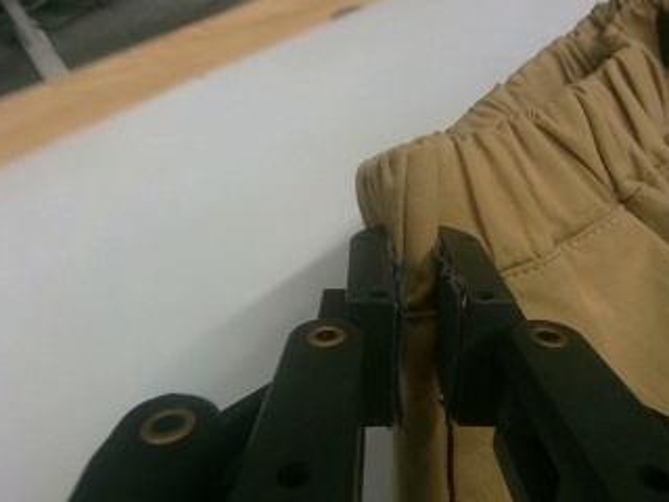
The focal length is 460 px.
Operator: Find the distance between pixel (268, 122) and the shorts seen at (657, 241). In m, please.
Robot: 0.221 meters
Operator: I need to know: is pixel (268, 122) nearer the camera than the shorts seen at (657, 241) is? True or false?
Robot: false
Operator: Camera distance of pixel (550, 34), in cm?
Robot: 33.1 centimeters
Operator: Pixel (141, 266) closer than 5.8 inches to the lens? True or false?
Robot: false
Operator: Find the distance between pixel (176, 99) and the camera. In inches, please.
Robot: 12.1 inches
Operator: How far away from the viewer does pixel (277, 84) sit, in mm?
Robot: 310 millimeters
